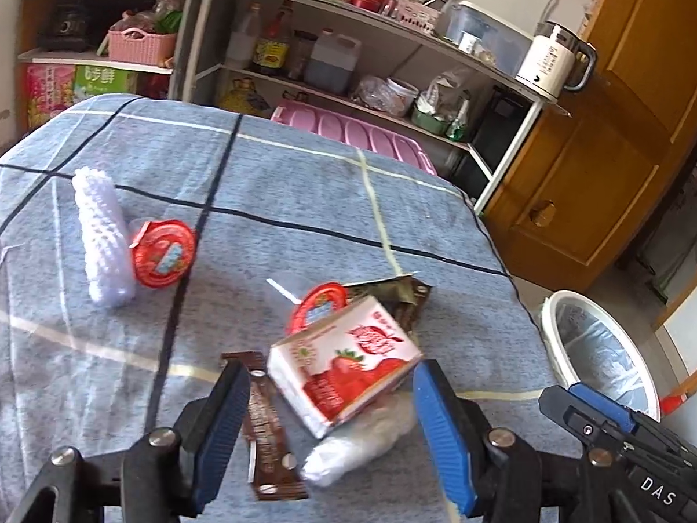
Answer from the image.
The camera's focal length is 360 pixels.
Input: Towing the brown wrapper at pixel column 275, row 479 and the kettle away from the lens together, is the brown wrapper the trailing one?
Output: Yes.
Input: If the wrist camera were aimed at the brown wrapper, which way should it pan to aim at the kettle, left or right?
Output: Right.
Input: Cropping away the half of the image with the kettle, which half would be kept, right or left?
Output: Left.
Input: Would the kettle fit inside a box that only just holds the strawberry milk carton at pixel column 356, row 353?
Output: No.
